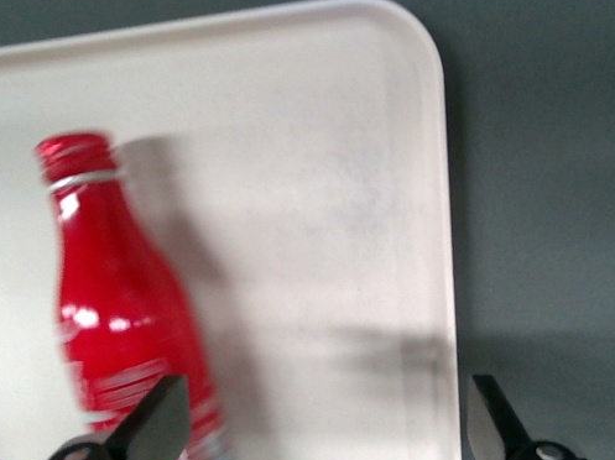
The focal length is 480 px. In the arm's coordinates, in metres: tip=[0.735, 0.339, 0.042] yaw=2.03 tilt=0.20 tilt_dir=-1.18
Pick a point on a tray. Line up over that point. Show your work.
Tray: at (277, 130)
Going straight down, the gripper lands at: (357, 326)
Offset right in the picture ≈ -0.034 m
Offset up in the picture ≈ 0.086 m
Picture right, in the arm's axes = (cos(yaw), sin(yaw)) = (cos(2.03), sin(2.03)) = (-0.443, 0.896)
Picture up, in the arm's axes = (-sin(yaw), cos(yaw)) = (-0.896, -0.443)
Move = offset right · picture right + offset up · picture up = -0.034 · (-0.443, 0.896) + 0.086 · (-0.896, -0.443) = (-0.062, -0.069) m
New position = tip + move = (0.735, 0.339) + (-0.062, -0.069) = (0.673, 0.270) m
Length of the move = √((-0.062)² + (-0.069)²) = 0.093 m
Already lined up (within 0.02 m)? 0.093 ≥ 0.02, so no
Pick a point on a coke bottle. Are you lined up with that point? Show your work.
Coke bottle: at (126, 319)
Going straight down, the gripper lands at: (357, 326)
Offset right in the picture ≈ -0.083 m
Offset up in the picture ≈ 0.012 m
Picture right, in the arm's axes = (cos(yaw), sin(yaw)) = (cos(2.03), sin(2.03)) = (-0.443, 0.896)
Picture up, in the arm's axes = (-sin(yaw), cos(yaw)) = (-0.896, -0.443)
Move = offset right · picture right + offset up · picture up = -0.083 · (-0.443, 0.896) + 0.012 · (-0.896, -0.443) = (0.026, -0.080) m
New position = tip + move = (0.735, 0.339) + (0.026, -0.080) = (0.761, 0.259) m
Length of the move = √(0.026² + (-0.080)²) = 0.084 m
Lined up (within 0.02 m)? 0.084 ≥ 0.02, so no
